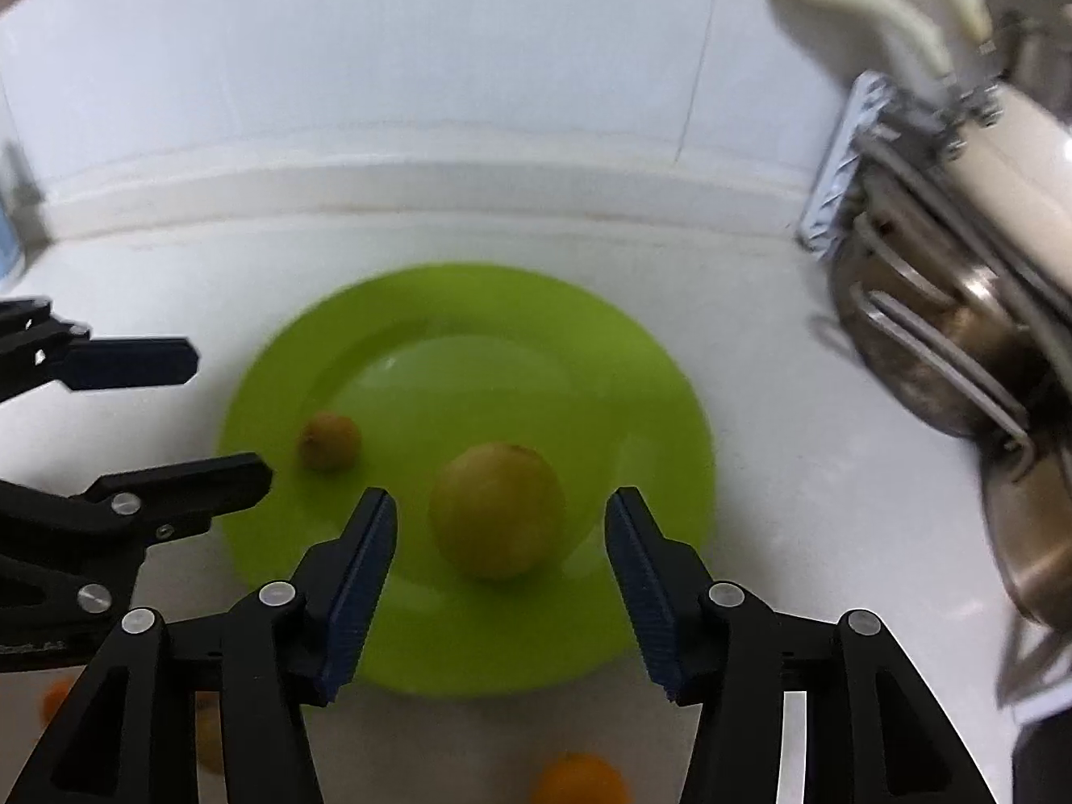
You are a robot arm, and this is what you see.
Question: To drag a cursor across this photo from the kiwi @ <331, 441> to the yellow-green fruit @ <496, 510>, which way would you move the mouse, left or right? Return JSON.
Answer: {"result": "right"}

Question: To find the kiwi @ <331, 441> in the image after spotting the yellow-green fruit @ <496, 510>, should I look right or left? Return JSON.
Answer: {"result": "left"}

